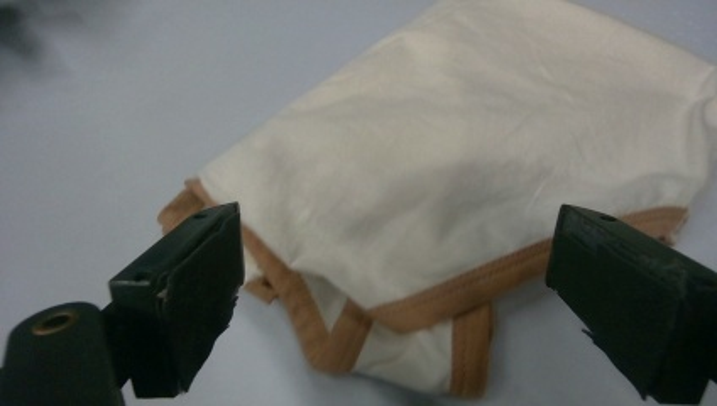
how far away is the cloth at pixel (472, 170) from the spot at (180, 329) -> 11.3cm
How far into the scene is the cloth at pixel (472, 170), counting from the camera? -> 14.1cm
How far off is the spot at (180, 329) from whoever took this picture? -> 6.6cm
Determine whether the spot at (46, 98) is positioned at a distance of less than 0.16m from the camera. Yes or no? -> no
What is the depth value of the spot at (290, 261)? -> 14.1cm
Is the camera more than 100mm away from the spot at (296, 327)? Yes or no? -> yes
